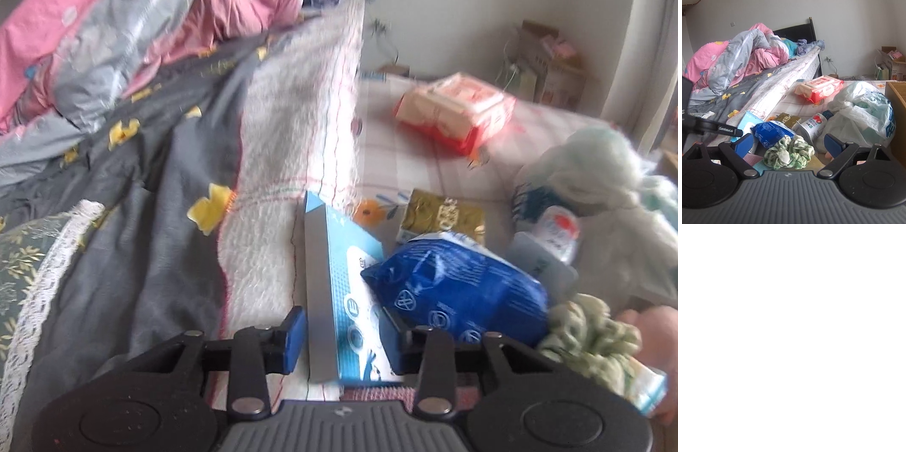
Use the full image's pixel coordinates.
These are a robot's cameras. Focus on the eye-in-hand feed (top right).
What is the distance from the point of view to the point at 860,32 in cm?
139.2

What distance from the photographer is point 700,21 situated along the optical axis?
6.317 ft

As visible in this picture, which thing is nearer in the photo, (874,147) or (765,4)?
(874,147)

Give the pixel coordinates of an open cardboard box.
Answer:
(903,120)

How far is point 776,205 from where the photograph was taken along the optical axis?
0.039m

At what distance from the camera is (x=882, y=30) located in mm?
1231

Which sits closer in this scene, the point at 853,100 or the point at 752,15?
the point at 853,100

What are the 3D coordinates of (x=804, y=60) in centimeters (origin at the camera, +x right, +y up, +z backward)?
(8.4, 41.6, -98.9)

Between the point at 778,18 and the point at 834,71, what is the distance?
1239 mm

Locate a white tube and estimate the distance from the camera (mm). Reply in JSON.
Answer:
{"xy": [814, 125], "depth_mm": 299}

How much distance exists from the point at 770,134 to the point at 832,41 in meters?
1.798

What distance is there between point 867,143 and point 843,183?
190 mm

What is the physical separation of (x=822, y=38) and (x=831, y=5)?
1.779ft

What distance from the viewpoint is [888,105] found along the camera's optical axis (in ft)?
0.694

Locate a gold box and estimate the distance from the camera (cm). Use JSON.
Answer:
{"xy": [786, 119], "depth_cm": 39.0}

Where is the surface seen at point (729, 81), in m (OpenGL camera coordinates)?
(-0.441, 0.205, -0.791)

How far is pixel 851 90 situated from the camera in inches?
11.85

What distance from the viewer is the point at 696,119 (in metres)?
0.149

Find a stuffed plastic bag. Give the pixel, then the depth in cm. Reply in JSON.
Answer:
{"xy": [864, 110], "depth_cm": 24.0}

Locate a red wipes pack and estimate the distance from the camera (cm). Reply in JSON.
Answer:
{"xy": [820, 88], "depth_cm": 47.2}

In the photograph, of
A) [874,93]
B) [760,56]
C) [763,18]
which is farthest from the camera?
[763,18]

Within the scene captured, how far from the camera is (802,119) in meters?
0.426
